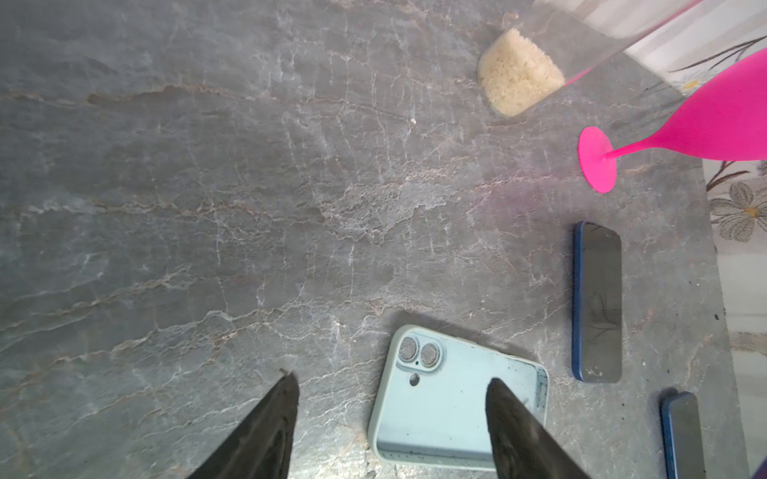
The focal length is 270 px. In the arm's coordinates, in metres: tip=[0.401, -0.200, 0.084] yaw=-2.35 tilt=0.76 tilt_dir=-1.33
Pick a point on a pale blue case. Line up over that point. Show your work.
Pale blue case: pixel (427, 428)
Where the gripper would land: (333, 347)
Error right in the picture: about 0.065 m
Error up in the picture: about -0.055 m
Picture right, in the arm's axes = (cos(yaw), sin(yaw)) = (cos(-2.35), sin(-2.35)) = (-0.703, -0.711)
Picture up, in the arm's axes = (-sin(yaw), cos(yaw)) = (0.711, -0.703)
Move = error right * picture right + error up * picture up = 0.065 * (-0.703, -0.711) + (-0.055) * (0.711, -0.703) = (-0.085, -0.008) m
Target = tip + move = (0.401, -0.200) + (-0.085, -0.008) = (0.316, -0.208) m
Distance to move = sqrt((-0.085)^2 + (-0.008)^2) = 0.085 m
Lined up before the move (within 0.02 m)? 0.085 >= 0.02, so no
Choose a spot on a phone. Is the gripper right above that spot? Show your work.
Phone: pixel (597, 291)
Where the gripper would land: (333, 347)
Error right in the picture: about 0.265 m
Error up in the picture: about 0.025 m
Picture right, in the arm's axes = (cos(yaw), sin(yaw)) = (cos(-2.35), sin(-2.35)) = (-0.703, -0.711)
Picture up, in the arm's axes = (-sin(yaw), cos(yaw)) = (0.711, -0.703)
Move = error right * picture right + error up * picture up = 0.265 * (-0.703, -0.711) + 0.025 * (0.711, -0.703) = (-0.169, -0.206) m
Target = tip + move = (0.401, -0.200) + (-0.169, -0.206) = (0.232, -0.406) m
Distance to move = sqrt((-0.169)^2 + (-0.206)^2) = 0.266 m
Lined up (within 0.02 m)? 0.266 >= 0.02, so no
